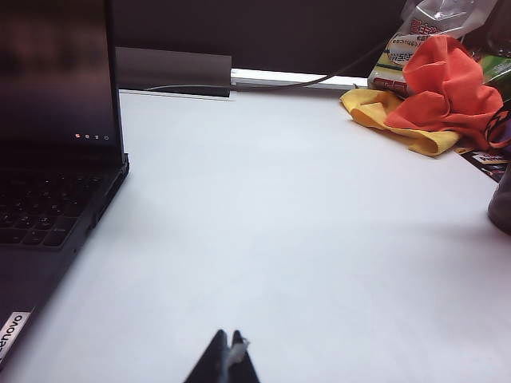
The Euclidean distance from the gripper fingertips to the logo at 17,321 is 193 mm.
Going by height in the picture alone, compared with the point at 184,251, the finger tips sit lower.
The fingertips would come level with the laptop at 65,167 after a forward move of 271 mm.
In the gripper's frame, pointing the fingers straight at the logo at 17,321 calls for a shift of 142 mm to the left and 103 mm down.
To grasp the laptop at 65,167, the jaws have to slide left.
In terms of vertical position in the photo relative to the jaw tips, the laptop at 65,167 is further up.
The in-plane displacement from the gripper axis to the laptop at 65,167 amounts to 200 mm to the left and 97 mm down.
